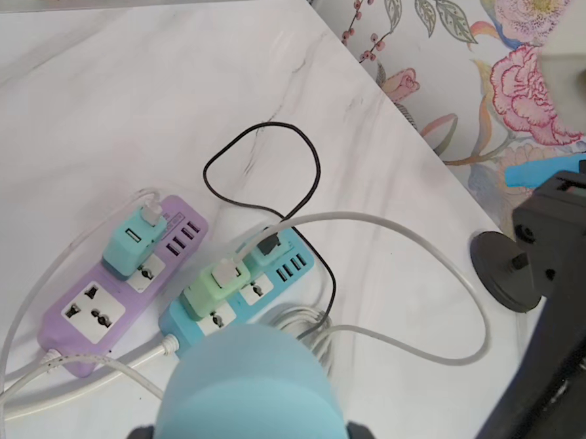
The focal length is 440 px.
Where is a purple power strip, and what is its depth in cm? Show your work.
Pixel: (59, 335)
Edges: (98, 261), (149, 305)
Apparent span = √((149 - 98)² + (305 - 261)²) = 67 px
Actual span ≈ 5.0 cm
Depth = focal length · actual span / apparent span = 440 · 5.0 / 67 = 32.8 cm
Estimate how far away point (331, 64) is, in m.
0.72
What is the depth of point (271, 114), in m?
0.58
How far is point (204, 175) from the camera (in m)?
0.48
